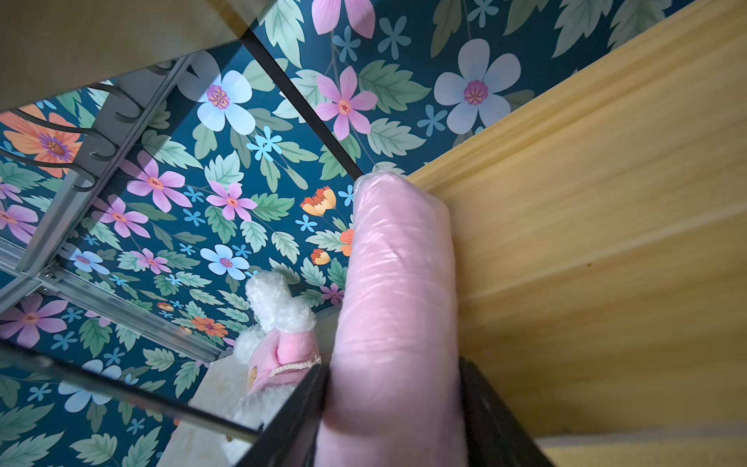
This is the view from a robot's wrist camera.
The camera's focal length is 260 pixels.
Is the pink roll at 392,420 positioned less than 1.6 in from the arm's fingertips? Yes.
